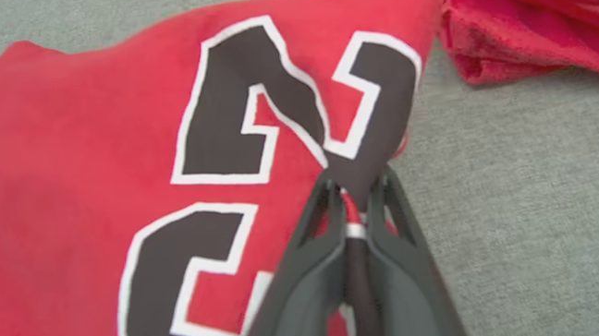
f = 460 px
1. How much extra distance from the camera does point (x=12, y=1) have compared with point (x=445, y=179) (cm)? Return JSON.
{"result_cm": 12.0}
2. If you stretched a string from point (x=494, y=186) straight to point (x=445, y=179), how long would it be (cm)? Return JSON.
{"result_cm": 1.7}
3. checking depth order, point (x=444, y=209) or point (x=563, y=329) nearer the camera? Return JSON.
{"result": "point (x=563, y=329)"}
